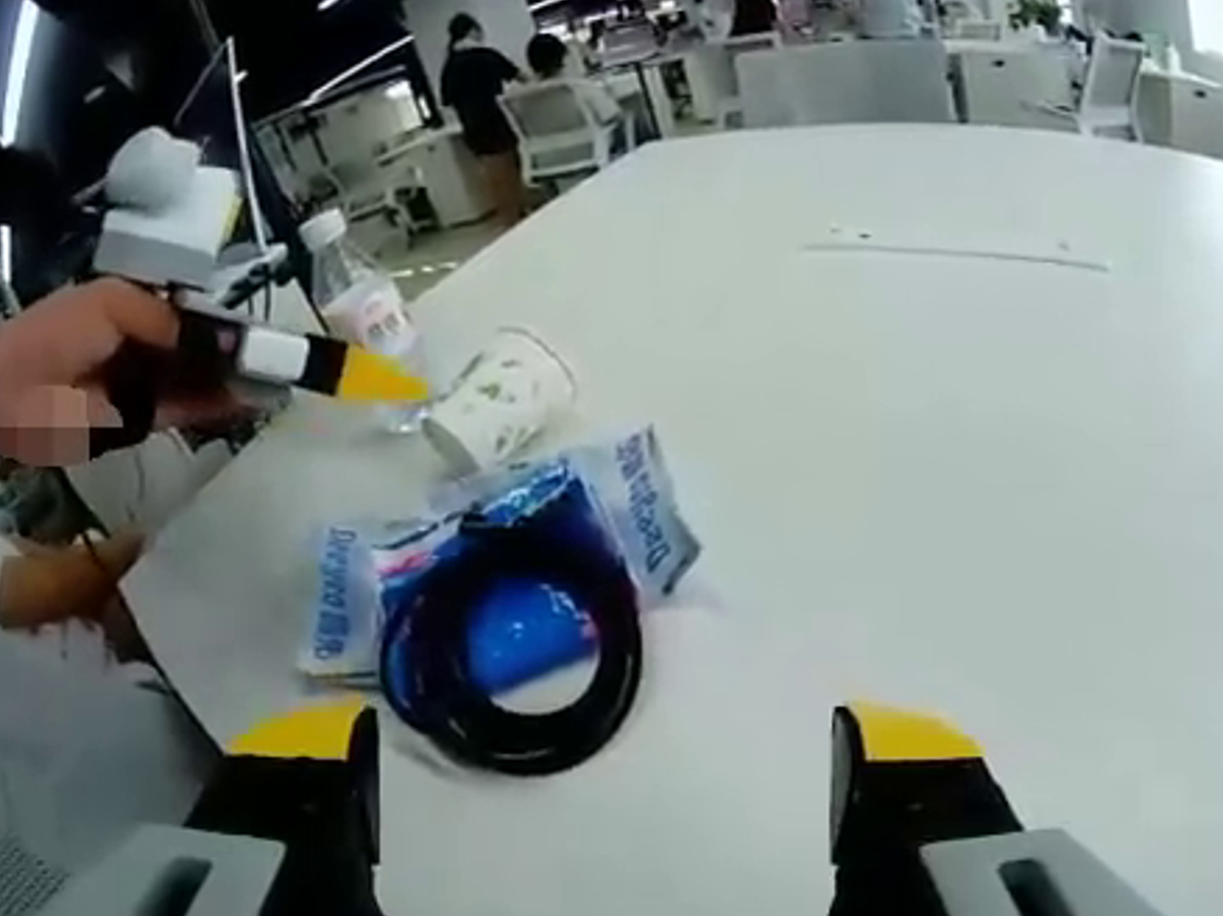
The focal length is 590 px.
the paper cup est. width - 2 in
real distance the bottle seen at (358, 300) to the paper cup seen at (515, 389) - 5 in
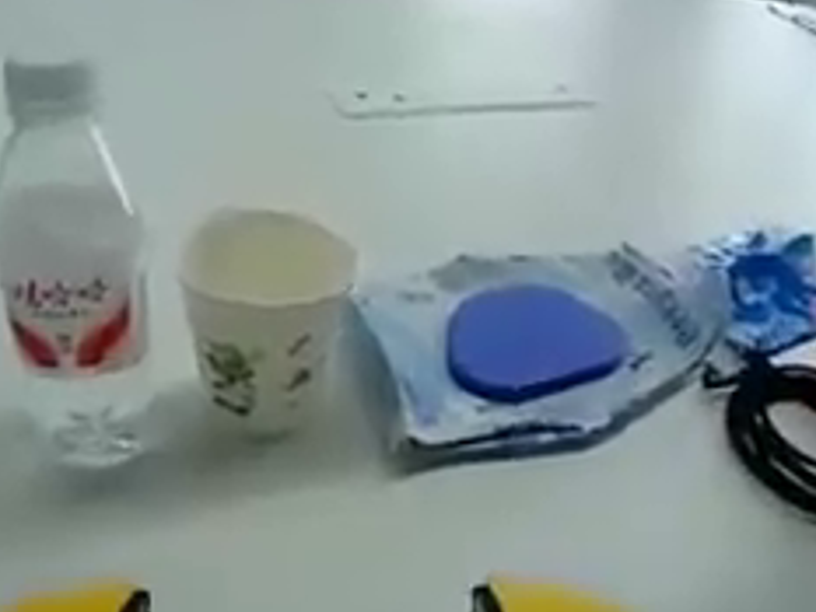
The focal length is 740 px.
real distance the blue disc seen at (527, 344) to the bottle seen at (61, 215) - 10 in
